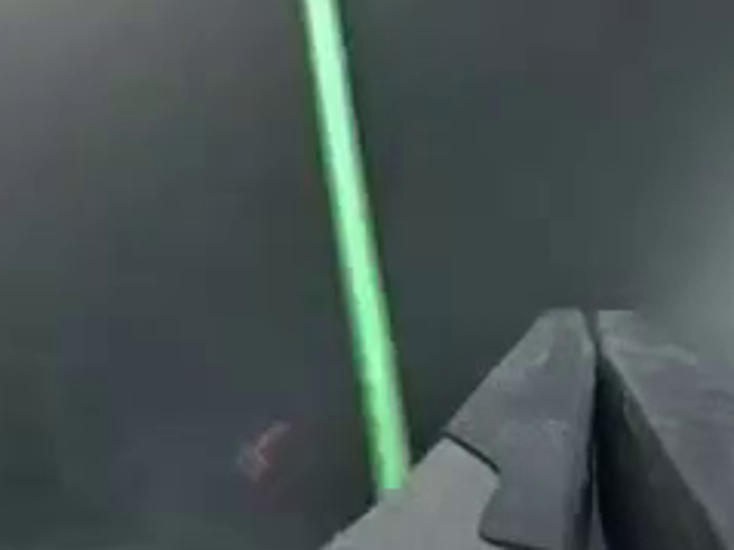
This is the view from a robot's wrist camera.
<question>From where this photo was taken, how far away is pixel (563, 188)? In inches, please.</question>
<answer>6.2in</answer>
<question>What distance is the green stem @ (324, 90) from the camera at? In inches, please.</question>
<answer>6.5in</answer>
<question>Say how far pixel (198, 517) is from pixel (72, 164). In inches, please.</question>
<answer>2.4in</answer>
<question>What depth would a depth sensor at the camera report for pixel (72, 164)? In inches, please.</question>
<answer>6.8in</answer>
